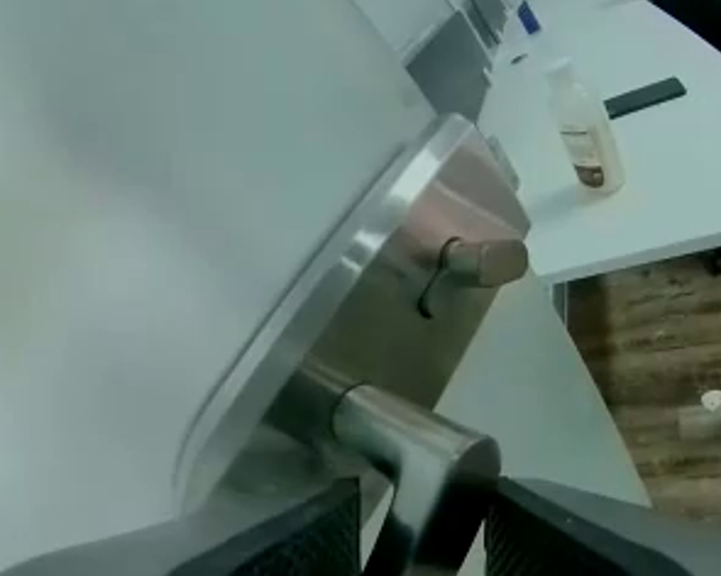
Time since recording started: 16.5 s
Q1. Is it the brushed steel lever handle seen at [399, 442] or point [688, 264] that's closer to the camera?
A1. the brushed steel lever handle seen at [399, 442]

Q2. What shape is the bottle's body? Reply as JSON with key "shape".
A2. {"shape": "cylindrical"}

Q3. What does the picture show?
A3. A gripper is around a metal lever handle on a pale door, with a white table, a bottle and a wood-look floor in the background.

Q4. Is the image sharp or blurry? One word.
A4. Blurry

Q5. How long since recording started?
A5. 16.5 seconds

